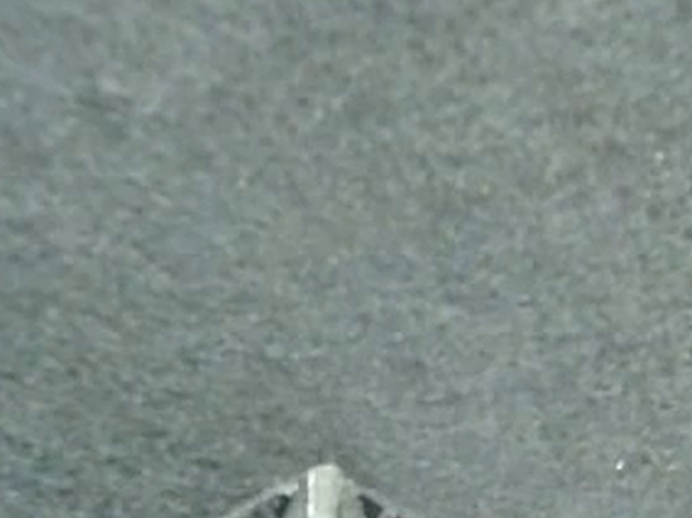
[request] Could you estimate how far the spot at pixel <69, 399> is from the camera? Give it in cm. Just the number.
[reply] 11.6
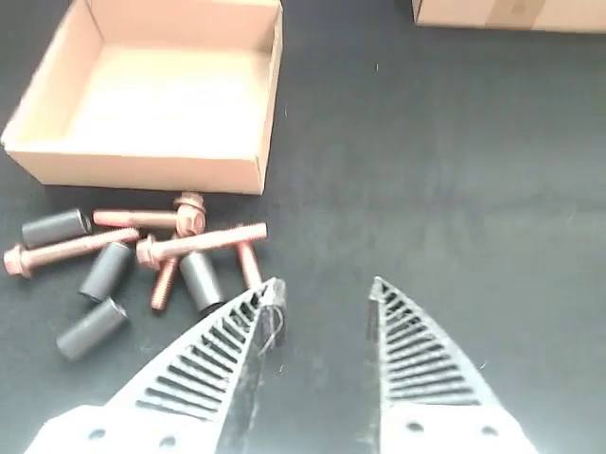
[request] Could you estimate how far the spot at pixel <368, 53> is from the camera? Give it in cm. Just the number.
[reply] 36.4
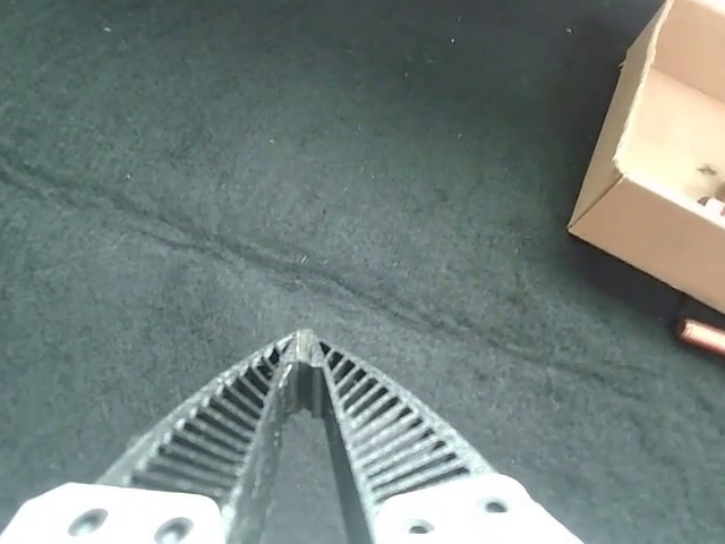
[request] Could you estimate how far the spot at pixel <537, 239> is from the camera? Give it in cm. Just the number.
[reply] 20.3
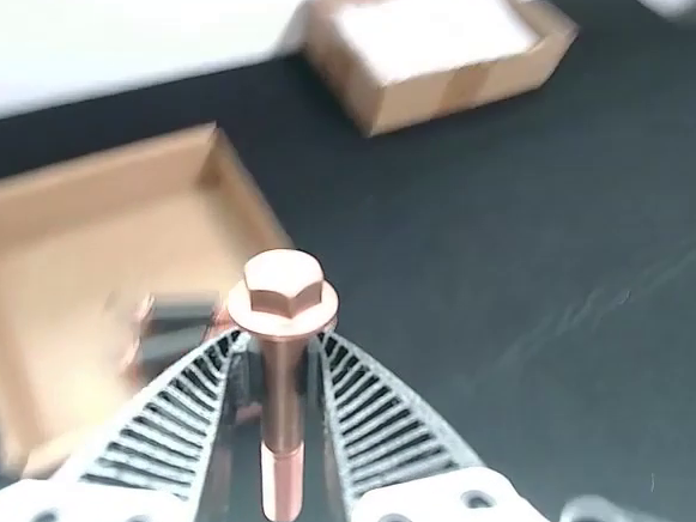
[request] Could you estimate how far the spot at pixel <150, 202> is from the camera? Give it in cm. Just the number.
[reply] 34.2
